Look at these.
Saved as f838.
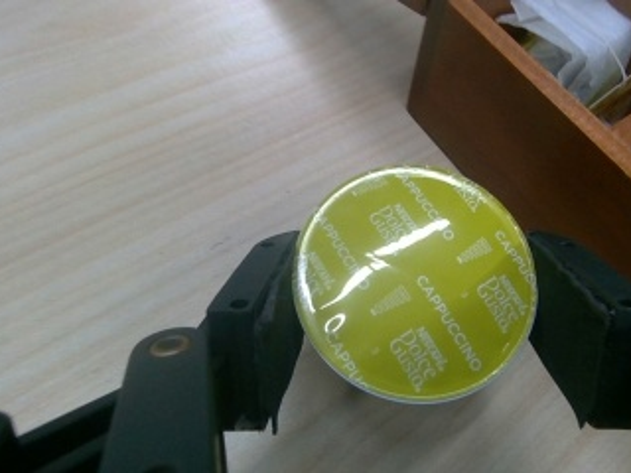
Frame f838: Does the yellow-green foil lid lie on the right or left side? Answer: Right.
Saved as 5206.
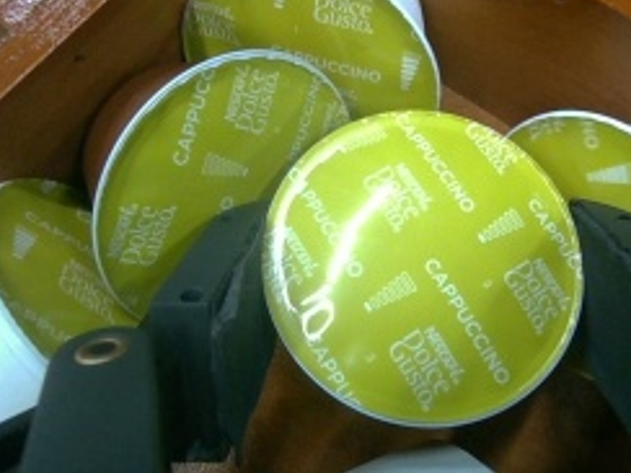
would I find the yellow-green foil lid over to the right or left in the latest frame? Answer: Left.
